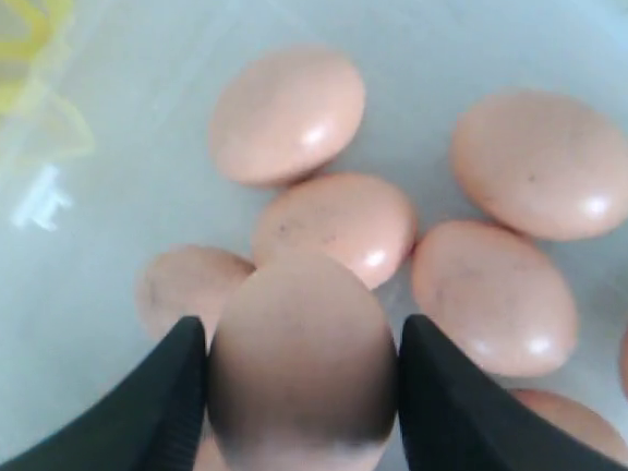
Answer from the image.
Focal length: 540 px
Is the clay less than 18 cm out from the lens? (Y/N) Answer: not found
What's the camera depth reading for the point at 326,120 (centimetres)? Leave out the unit. Answer: 17.3
Is it the case that the point at 343,391 lies farther from the camera than the point at 335,253? (Y/N) Answer: N
Find a held egg. Give the pixel, then the depth in centimetres. Answer: 299,375, 10.0 cm
